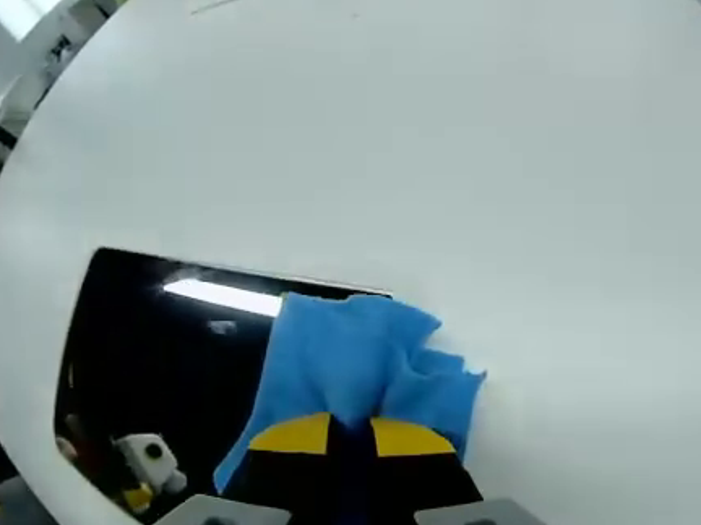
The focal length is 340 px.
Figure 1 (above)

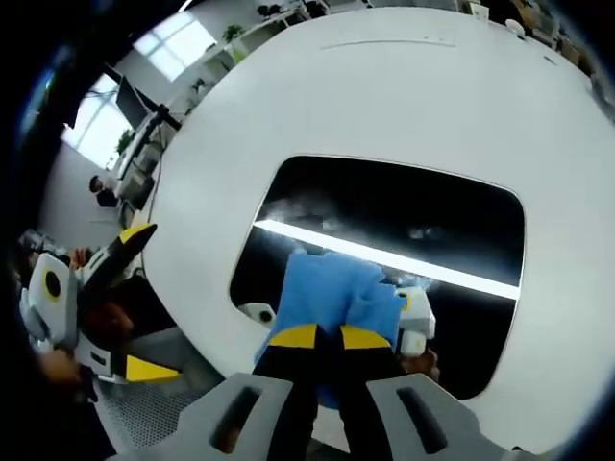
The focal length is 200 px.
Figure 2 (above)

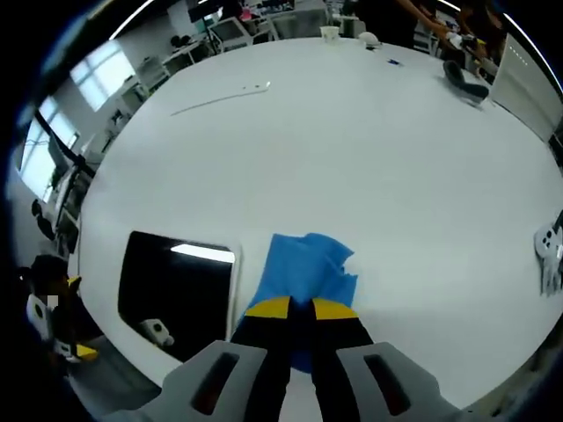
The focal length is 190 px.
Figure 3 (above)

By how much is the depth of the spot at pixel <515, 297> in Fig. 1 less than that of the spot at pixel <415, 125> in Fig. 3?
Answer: 10.7 centimeters
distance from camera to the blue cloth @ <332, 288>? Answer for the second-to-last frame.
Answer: 11.3 centimeters
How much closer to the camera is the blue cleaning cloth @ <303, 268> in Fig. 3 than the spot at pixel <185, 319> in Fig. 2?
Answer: 8.6 centimeters
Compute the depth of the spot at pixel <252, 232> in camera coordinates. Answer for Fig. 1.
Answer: 17.8 centimeters
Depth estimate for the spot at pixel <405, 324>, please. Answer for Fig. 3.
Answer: 13.9 centimeters
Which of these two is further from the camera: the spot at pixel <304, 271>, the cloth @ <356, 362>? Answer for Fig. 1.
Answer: the spot at pixel <304, 271>
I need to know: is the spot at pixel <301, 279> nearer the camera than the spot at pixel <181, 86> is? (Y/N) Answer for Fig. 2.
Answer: Y
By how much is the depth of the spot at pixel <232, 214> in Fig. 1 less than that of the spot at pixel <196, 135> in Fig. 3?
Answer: 12.1 centimeters
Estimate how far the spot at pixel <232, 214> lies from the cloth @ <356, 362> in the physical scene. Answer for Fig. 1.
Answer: 11.8 centimeters
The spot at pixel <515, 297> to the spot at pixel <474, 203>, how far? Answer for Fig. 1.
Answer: 4.9 centimeters
